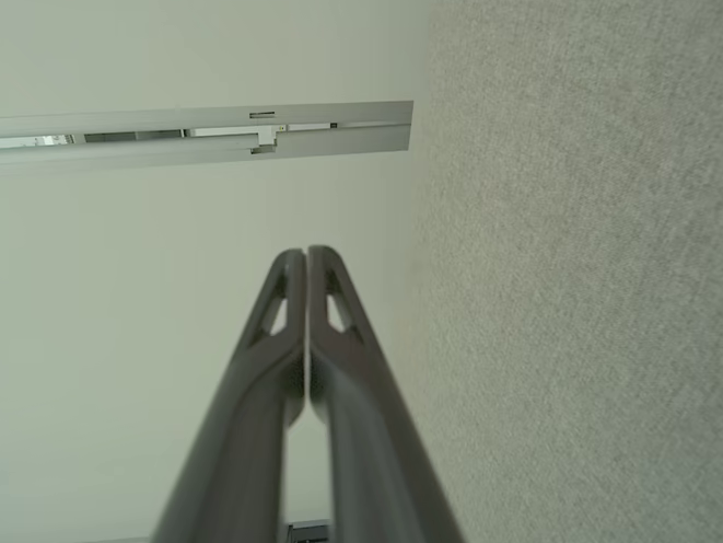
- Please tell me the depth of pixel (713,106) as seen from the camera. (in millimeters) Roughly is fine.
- About 158 mm.
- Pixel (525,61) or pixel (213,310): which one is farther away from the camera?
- Pixel (213,310).
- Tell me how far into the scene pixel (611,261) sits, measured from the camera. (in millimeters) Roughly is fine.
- About 207 mm.
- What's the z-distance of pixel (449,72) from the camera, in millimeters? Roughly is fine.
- About 336 mm.
